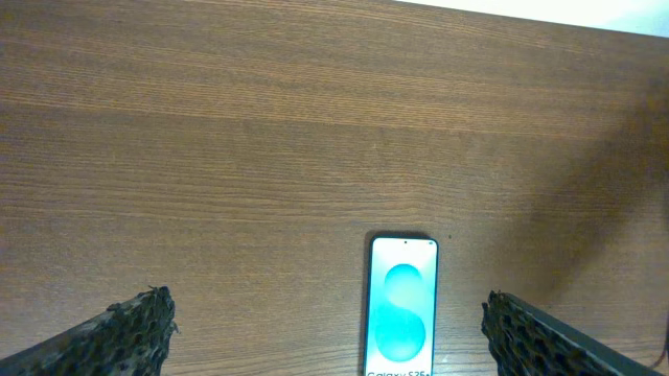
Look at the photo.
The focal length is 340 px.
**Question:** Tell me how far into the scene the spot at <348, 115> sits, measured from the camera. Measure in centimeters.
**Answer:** 37.3 centimeters

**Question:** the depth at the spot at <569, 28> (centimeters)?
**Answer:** 43.5 centimeters

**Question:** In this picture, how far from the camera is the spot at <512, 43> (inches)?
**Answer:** 16.4 inches

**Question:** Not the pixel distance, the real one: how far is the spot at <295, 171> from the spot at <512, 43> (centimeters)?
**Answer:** 31.4 centimeters

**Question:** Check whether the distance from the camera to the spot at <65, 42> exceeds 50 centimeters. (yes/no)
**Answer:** No

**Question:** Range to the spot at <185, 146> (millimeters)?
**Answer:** 339 millimeters

